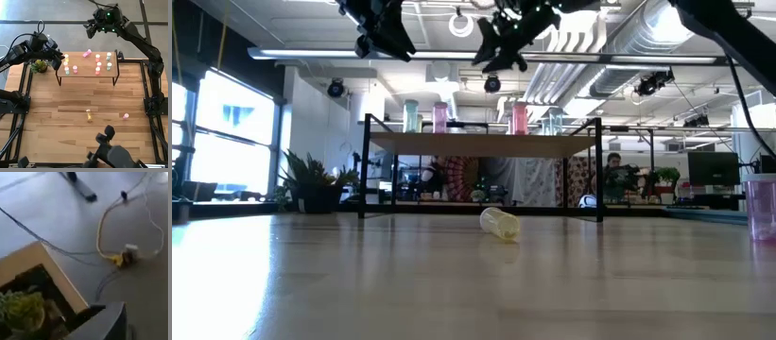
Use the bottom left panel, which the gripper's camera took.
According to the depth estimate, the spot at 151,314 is 1.52m from the camera.
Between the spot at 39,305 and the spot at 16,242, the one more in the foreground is the spot at 39,305.
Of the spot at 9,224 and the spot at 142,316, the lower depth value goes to the spot at 142,316.
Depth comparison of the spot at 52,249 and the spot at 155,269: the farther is the spot at 52,249.
